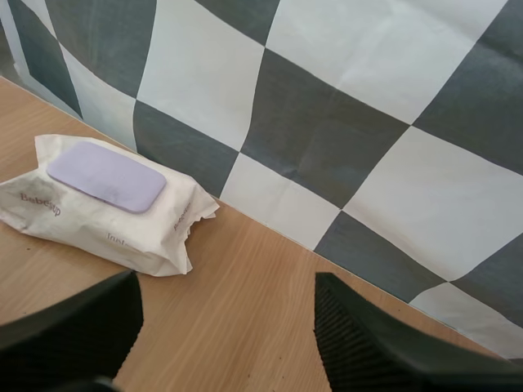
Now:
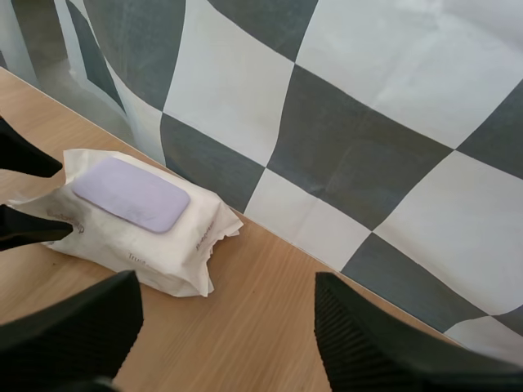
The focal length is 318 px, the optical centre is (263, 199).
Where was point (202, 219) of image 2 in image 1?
[179, 200]
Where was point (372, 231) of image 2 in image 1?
[341, 209]
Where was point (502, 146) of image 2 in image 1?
[451, 121]
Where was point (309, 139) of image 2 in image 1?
[280, 121]
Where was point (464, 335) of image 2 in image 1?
[427, 303]
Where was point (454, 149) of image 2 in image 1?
[411, 125]
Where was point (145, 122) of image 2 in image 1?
[116, 110]
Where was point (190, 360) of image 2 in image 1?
[171, 336]
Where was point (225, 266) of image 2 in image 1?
[203, 248]
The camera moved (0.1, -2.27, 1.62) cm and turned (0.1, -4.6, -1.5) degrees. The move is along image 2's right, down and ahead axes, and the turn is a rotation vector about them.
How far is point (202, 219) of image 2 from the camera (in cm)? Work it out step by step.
In image 1: (179, 200)
Lens distortion: small
Corrected for the turn = (179, 200) rotated by (-0.1, 4.6, 1.5) degrees = (206, 199)
Parallax in y = 199 - 219 = -20 px
Pixels from centre = 199 - 199 = 0 px
Depth = (focal length * move down - pixels from centre * move ahead) / parallax = (318 * (-2.27) - 0 * 1.62) / (-20) = (-721.86 - 0) / (-20) = -721.86 / (-20) = 36.1 cm
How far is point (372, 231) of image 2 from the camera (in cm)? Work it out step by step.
In image 1: (341, 209)
Lens distortion: small
Corrected for the turn = (341, 209) rotated by (-0.1, 4.6, 1.5) degrees = (368, 212)
Parallax in y = 212 - 231 = -19 px
Pixels from centre = 212 - 199 = 13 px
Depth = (focal length * move down - pixels from centre * move ahead) / parallax = (318 * (-2.27) - 13 * 1.62) / (-19) = (-721.86 - 21.06) / (-19) = -742.92 / (-19) = 39.1 cm
